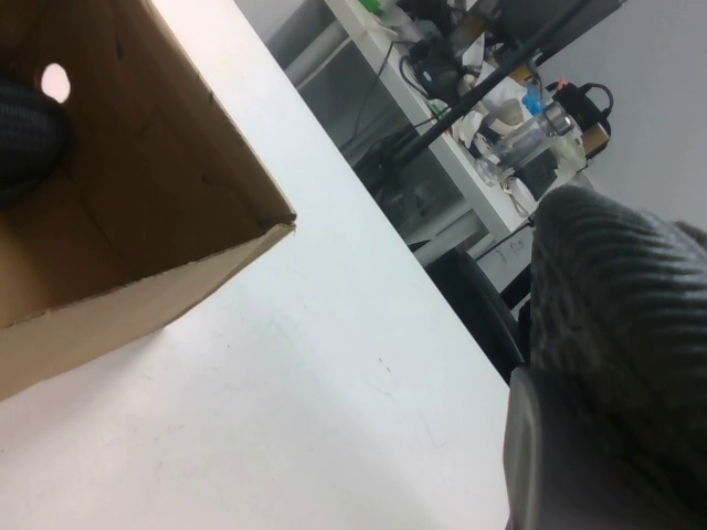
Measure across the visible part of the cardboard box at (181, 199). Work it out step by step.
Physical size: about 16.5 cm
Edge pixels: (24, 199), (284, 199)
Size in pixels = 284 - 24 = 260 px
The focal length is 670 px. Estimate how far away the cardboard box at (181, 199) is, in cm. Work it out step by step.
Depth = focal length * physical size / size in pixels = 670 * 16.5 / 260 = 42.5 cm
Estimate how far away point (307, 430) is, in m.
0.49
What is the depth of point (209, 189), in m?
0.40
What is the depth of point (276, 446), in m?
0.46
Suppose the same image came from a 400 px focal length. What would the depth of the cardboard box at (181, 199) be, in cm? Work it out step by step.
Depth = focal length * physical size / size in pixels = 400 * 16.5 / 260 = 25.4 cm
